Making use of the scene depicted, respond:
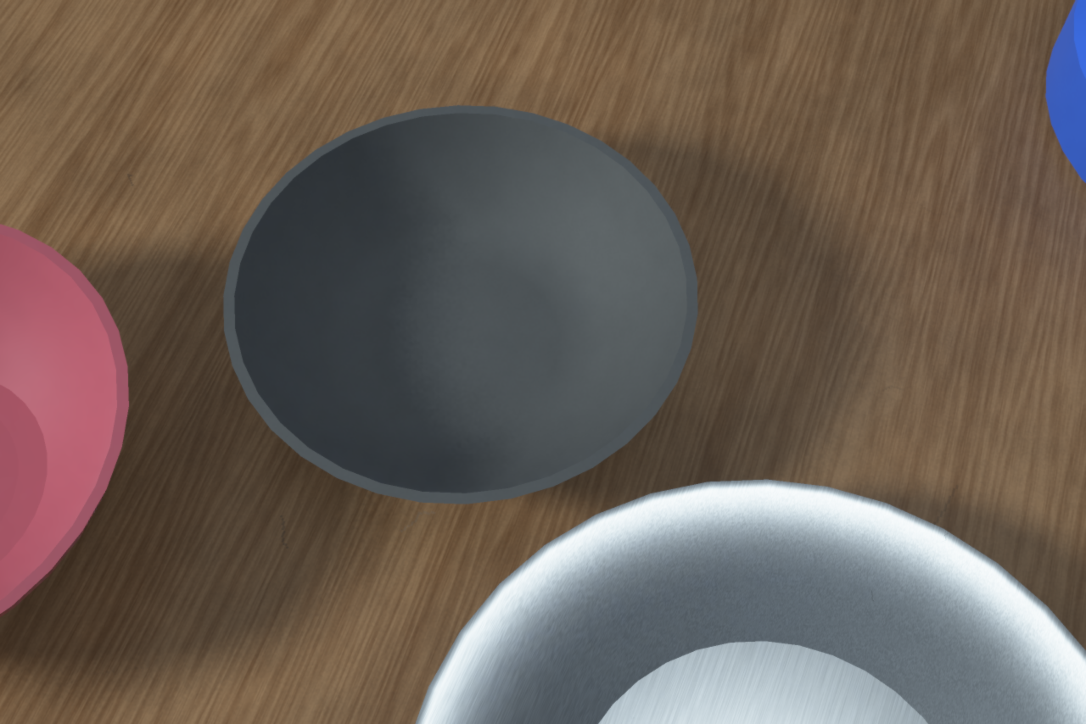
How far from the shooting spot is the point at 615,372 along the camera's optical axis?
1.267ft

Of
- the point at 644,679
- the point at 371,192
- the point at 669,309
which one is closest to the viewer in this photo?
the point at 644,679

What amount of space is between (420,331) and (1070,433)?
0.623ft

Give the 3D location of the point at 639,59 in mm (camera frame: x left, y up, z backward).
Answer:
(-33, 102, -460)

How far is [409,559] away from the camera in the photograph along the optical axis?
0.369 metres

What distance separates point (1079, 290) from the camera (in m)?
0.414

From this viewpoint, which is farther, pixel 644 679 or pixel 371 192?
pixel 371 192

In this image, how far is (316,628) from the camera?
1.179 ft

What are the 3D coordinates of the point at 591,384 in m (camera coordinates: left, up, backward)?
(-0.014, -0.006, -0.389)

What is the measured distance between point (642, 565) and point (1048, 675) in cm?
10.4

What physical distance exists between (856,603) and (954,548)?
0.029 meters

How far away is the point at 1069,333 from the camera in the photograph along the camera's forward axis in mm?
407

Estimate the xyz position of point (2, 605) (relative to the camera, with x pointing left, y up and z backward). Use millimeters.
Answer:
(128, -58, -321)

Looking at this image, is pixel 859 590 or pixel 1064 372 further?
pixel 1064 372

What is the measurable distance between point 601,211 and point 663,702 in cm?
14.4

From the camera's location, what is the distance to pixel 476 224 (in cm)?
41.7

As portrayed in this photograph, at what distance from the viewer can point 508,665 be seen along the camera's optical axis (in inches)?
13.36

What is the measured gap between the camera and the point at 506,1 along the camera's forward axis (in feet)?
1.553

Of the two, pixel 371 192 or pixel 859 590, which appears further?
pixel 371 192

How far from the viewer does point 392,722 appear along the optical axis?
34.7 centimetres

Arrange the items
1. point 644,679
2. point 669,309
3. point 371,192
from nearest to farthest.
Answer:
1. point 644,679
2. point 669,309
3. point 371,192

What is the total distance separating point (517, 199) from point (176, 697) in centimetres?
17.3

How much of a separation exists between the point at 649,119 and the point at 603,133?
0.65 inches
